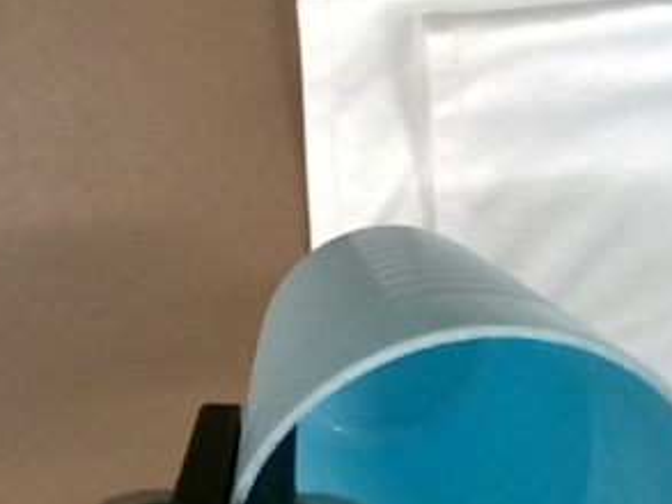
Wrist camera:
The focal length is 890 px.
Question: So how far away from us is pixel 508,163 in this picture? Answer in cm. A rough figure will do. Spell it out.
Answer: thirty-two centimetres

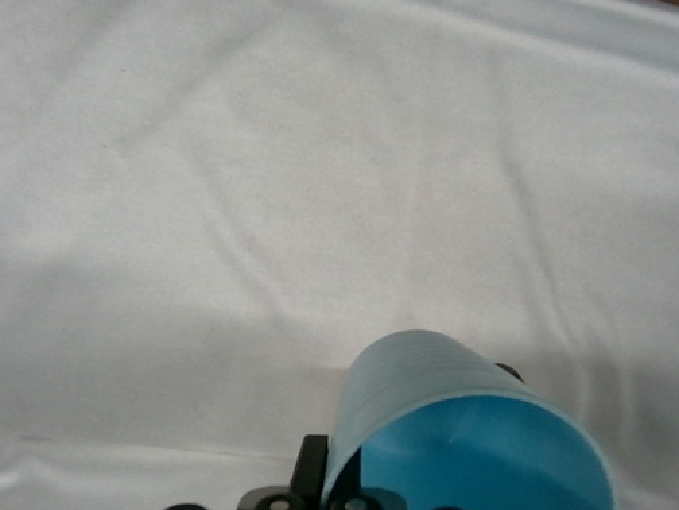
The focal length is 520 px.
Question: So how far away from us is pixel 214,147 in this picture? Answer in cm. A rough figure will do. Spell it out.
Answer: thirty-four centimetres

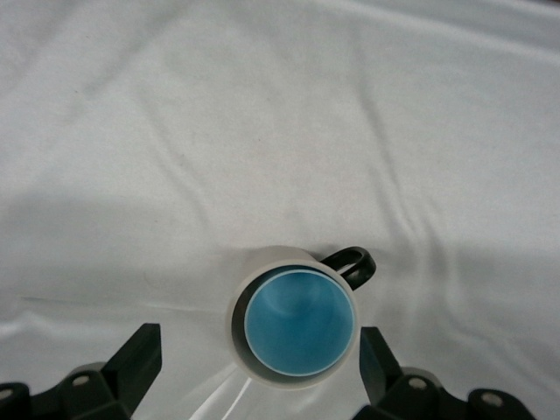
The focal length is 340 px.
Question: So how far away from us is pixel 33,139 in this picture? Answer in cm. A rough figure will do. Spell it out.
Answer: twenty-nine centimetres

